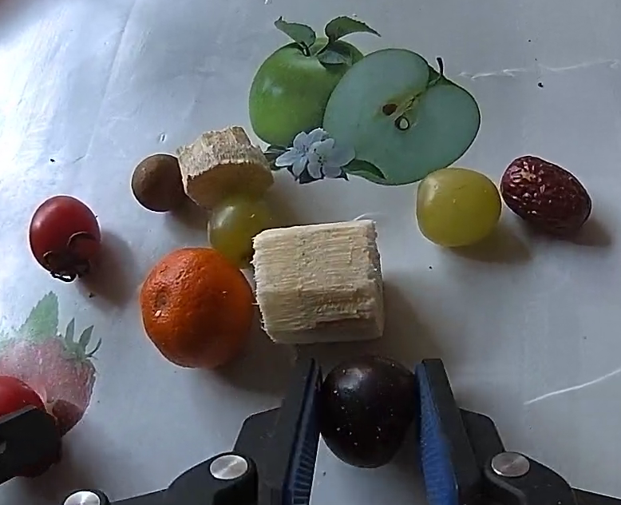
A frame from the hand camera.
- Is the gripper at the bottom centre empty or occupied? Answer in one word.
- Occupied
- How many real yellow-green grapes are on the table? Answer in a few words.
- Two grapes
- distance camera the mandarin at [196, 308]
In inches, please.
- I'd say 5.2 in.
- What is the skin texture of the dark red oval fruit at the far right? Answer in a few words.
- Wrinkled and creased
- What's the range from the camera to the sugarcane chunk at [318, 284], in inches?
- I'd say 5.0 in.
